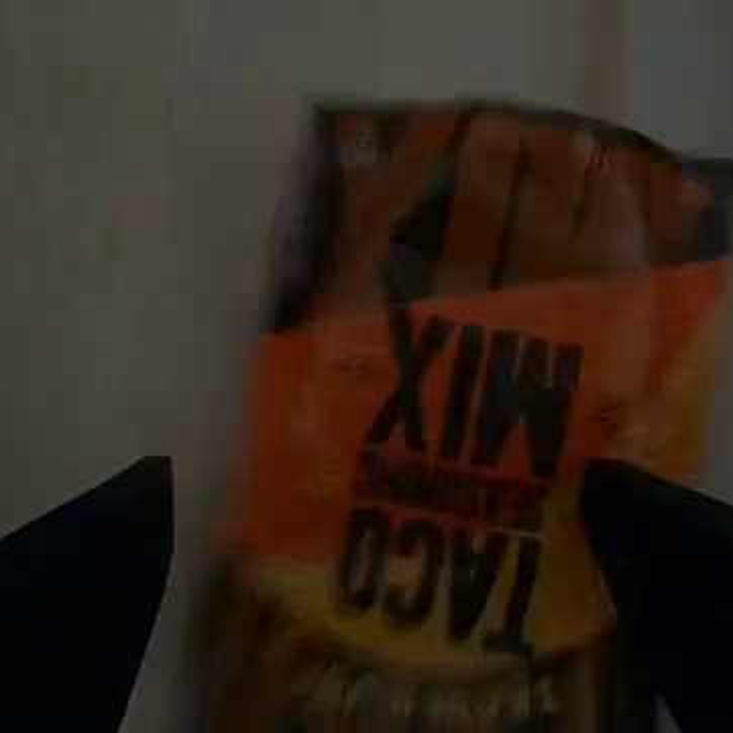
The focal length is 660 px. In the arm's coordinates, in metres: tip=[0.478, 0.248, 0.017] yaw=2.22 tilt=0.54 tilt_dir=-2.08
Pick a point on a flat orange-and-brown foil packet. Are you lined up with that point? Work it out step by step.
Flat orange-and-brown foil packet: pixel (487, 450)
Where the gripper would land: (394, 480)
Gap right in the image ≈ 0.016 m
Gap up in the image ≈ 0.004 m
Image right, in the arm's axes = (cos(yaw), sin(yaw)) = (cos(2.22), sin(2.22)) = (-0.605, 0.797)
Image up, in the arm's axes = (-sin(yaw), cos(yaw)) = (-0.797, -0.605)
Move = gap right × image right + gap up × image up = 0.016 × (-0.605, 0.797) + 0.004 × (-0.797, -0.605) = (-0.013, 0.010) m
New position = tip + move = (0.478, 0.248) + (-0.013, 0.010) = (0.465, 0.258) m
Distance to move = √((-0.013)² + 0.010²) = 0.016 m
Lined up (within 0.02 m)? 0.016 < 0.02, so yes
